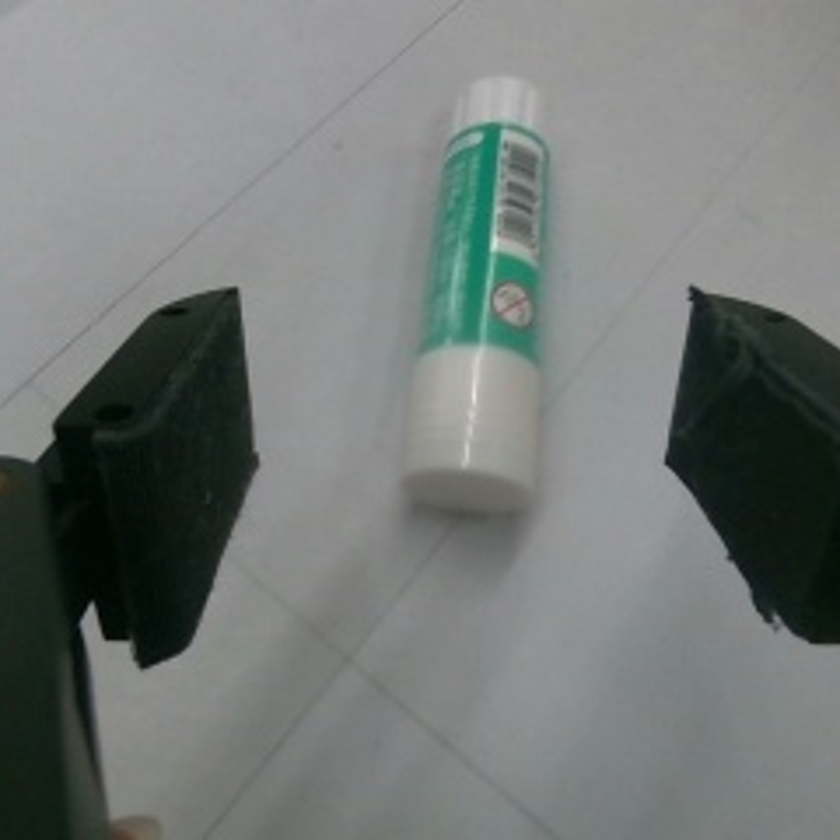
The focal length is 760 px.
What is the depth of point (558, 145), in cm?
19.6
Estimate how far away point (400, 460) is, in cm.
16.2
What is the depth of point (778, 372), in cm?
8.8
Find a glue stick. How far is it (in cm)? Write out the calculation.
Location: (477, 295)
Opposite edges: (428, 290), (537, 299)
Size in the image = √((537 - 428)² + (299 - 290)²) = 109 px
Real size ≈ 2.2 cm
Distance = focal length · real size / size in the image = 760 · 2.2 / 109 = 15.3 cm
